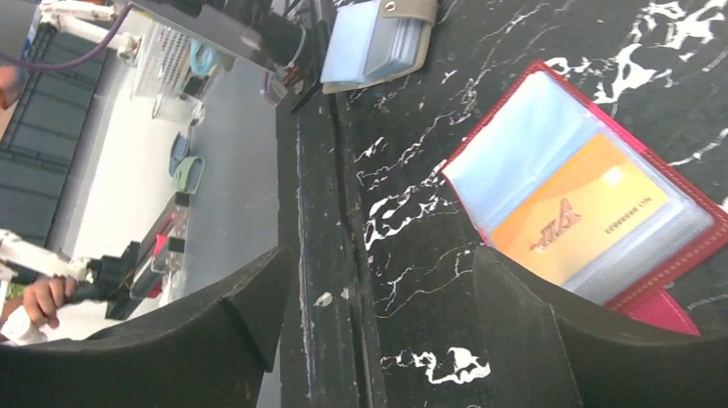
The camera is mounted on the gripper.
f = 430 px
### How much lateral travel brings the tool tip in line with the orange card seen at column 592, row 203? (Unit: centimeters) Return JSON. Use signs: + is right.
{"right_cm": 10.7}

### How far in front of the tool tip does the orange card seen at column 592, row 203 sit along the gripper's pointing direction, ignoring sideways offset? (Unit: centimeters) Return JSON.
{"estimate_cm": 5.5}

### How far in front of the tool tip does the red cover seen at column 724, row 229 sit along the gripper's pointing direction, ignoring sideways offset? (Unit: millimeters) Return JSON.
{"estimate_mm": 25}

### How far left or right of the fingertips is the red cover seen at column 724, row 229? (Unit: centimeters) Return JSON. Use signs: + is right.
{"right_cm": 14.8}

